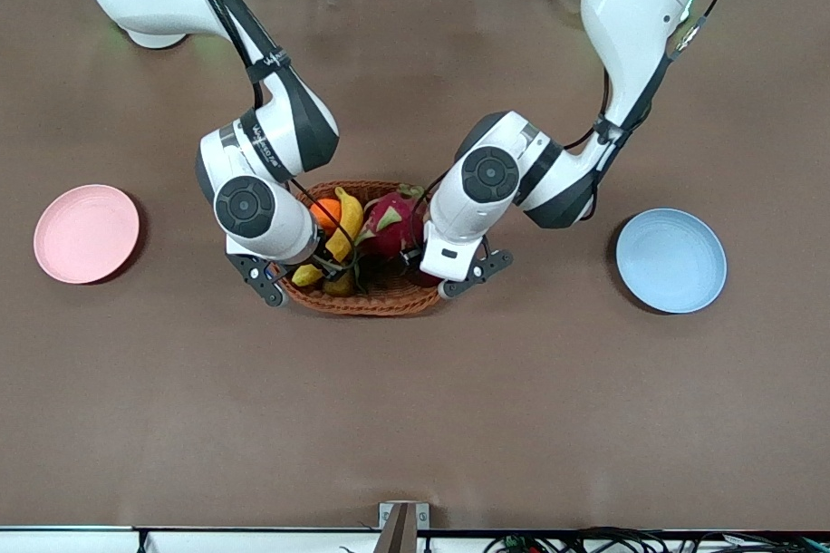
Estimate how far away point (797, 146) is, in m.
1.195
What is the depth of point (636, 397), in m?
1.019
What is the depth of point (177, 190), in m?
1.179
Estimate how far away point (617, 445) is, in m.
0.996
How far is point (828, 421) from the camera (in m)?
1.004
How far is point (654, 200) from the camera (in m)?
1.155
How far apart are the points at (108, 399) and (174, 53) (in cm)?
72.1
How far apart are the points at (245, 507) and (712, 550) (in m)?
0.752
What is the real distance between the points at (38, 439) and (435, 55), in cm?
103.1
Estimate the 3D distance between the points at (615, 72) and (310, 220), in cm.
41.8
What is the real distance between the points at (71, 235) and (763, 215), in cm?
132.0
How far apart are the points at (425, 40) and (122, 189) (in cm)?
69.0
